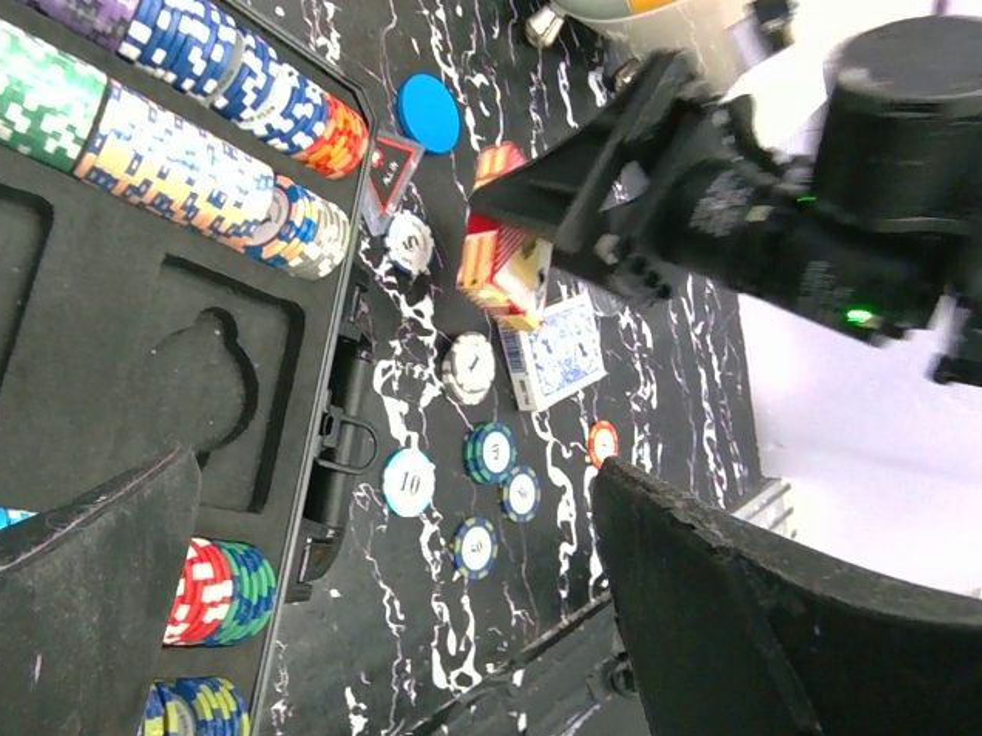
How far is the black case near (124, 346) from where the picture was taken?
9.5 in
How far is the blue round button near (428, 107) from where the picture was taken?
16.7 in
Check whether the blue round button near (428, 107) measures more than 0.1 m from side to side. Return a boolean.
False
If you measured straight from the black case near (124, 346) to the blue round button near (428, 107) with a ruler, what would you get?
10.6 in
